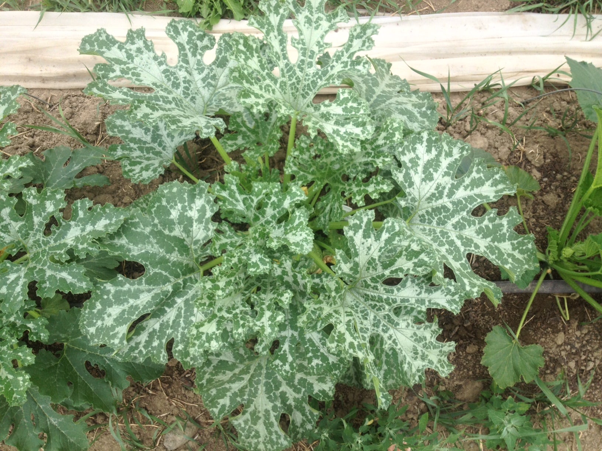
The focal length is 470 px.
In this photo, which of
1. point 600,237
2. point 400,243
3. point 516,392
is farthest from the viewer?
point 516,392

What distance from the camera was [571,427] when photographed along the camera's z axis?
200cm

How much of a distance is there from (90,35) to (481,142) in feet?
6.04

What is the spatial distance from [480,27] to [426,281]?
1576 mm

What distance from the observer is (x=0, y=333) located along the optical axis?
1.68 meters

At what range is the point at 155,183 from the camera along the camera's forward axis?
89.3 inches

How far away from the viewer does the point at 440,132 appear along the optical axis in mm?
2357

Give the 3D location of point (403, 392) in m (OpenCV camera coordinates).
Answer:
(0.48, 0.78, 2.19)

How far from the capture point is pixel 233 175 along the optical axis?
1656 mm

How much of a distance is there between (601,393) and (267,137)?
2.00 m

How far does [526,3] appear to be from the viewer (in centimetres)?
254

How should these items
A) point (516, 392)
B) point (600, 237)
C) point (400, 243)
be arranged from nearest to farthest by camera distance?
point (400, 243), point (600, 237), point (516, 392)

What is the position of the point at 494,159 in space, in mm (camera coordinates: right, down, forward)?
(975, -331, 2354)

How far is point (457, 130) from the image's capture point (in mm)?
2393

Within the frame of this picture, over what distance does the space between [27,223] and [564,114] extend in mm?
2484

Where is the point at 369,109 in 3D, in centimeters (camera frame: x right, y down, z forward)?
(26, -44, 179)

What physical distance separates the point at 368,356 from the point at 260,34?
1686 mm

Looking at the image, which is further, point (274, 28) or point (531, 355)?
point (531, 355)

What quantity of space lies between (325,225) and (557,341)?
4.38 feet

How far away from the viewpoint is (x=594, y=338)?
2.27m

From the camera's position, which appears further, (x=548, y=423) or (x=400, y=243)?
(x=548, y=423)

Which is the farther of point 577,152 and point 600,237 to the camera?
point 577,152

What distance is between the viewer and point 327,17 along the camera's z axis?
1635 millimetres
